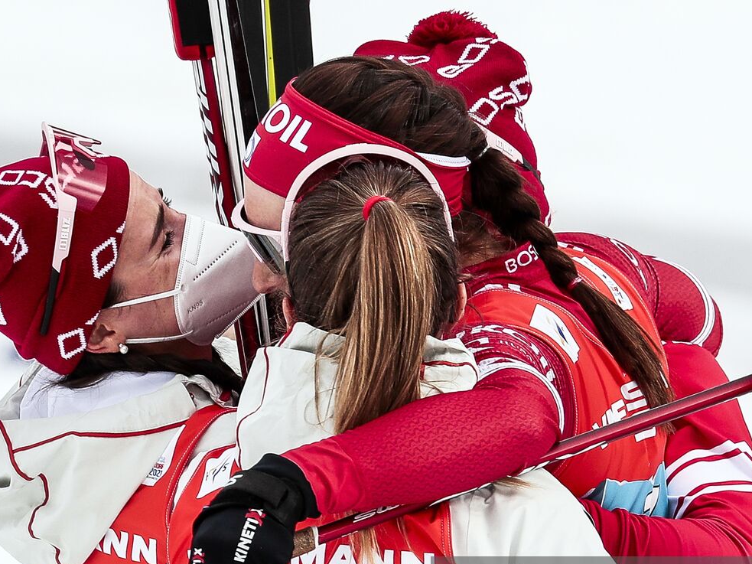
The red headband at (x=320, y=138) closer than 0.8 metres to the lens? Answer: no
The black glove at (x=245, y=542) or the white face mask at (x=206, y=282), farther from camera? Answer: I think the white face mask.
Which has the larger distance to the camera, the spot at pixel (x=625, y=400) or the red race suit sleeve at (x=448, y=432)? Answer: Farther: the spot at pixel (x=625, y=400)
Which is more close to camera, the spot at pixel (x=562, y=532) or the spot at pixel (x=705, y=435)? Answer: That's the spot at pixel (x=562, y=532).
